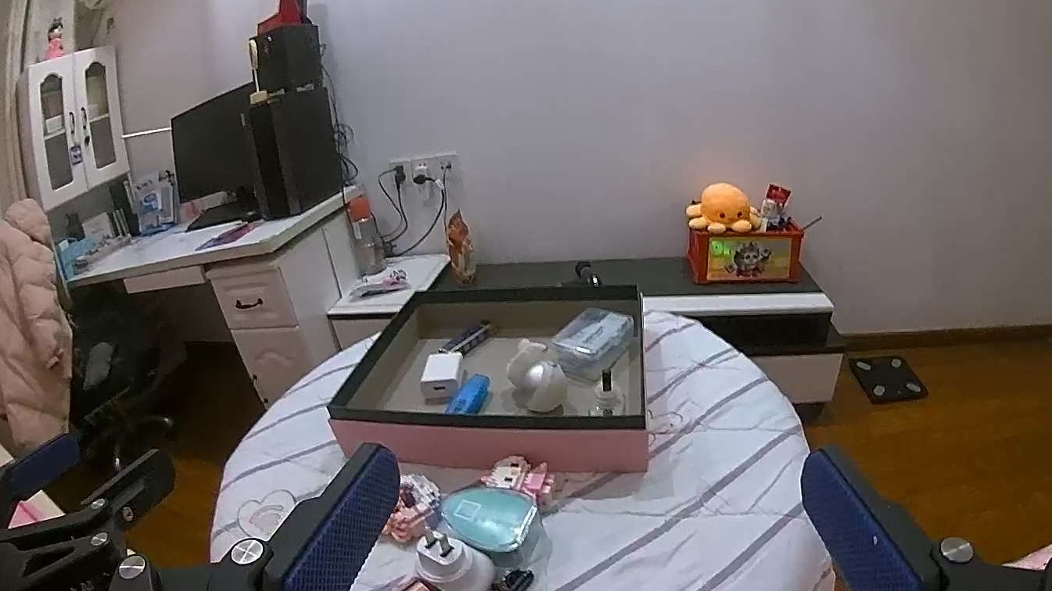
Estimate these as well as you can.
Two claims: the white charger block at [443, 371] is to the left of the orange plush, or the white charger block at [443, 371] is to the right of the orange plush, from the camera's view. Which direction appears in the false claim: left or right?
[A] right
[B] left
[A] right
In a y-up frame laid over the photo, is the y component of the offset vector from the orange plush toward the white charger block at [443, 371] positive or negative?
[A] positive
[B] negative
[B] negative
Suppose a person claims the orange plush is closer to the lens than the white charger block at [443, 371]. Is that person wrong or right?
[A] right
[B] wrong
[B] wrong
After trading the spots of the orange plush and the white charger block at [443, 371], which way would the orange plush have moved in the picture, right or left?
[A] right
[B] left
[B] left
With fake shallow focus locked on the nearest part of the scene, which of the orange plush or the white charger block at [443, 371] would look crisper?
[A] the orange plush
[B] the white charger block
[B] the white charger block
